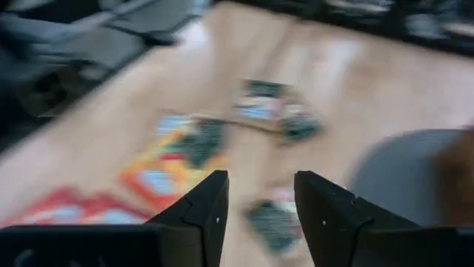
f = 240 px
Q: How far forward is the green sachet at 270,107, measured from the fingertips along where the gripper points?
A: approximately 19.2 cm
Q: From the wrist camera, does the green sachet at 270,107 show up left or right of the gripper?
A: right
